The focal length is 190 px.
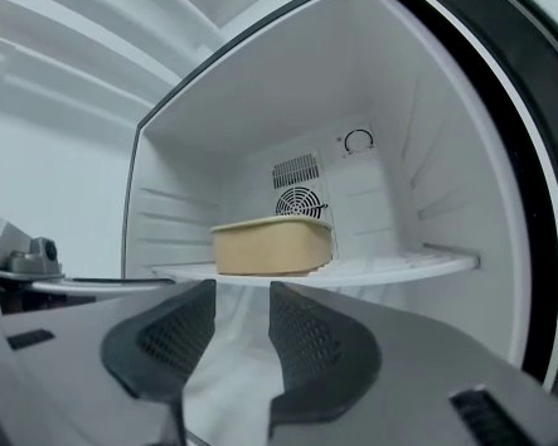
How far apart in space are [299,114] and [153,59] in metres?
0.987

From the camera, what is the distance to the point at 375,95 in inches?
8.70

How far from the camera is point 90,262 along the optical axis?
507mm

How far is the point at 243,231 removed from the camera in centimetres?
17.2

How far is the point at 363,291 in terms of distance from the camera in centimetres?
27.9

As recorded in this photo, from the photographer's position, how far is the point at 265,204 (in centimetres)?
36.4

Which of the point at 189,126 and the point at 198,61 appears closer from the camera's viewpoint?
the point at 189,126

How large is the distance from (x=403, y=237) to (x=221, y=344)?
0.382 m

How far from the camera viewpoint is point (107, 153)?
1.890 ft

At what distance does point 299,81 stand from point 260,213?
0.786 feet

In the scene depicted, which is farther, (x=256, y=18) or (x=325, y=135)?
(x=256, y=18)

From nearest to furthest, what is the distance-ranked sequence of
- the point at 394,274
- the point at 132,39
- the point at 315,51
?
1. the point at 394,274
2. the point at 315,51
3. the point at 132,39

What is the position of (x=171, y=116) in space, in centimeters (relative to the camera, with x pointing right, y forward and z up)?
(-16.1, 23.2, 16.1)

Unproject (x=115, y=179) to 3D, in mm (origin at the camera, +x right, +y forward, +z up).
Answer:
(-684, 608, 165)

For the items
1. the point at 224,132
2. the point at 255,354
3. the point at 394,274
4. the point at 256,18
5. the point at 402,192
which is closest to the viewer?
the point at 394,274

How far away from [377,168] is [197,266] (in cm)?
33.4

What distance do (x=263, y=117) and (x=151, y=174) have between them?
0.210m

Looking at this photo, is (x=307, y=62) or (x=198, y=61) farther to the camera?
(x=198, y=61)

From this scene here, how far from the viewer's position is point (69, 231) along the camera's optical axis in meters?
0.443

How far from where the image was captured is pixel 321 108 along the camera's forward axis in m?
0.265

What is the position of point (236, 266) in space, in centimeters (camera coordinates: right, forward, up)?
(-4.0, 17.7, -4.2)

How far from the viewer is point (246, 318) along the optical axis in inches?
14.39

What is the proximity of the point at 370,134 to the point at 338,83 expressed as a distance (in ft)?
0.338
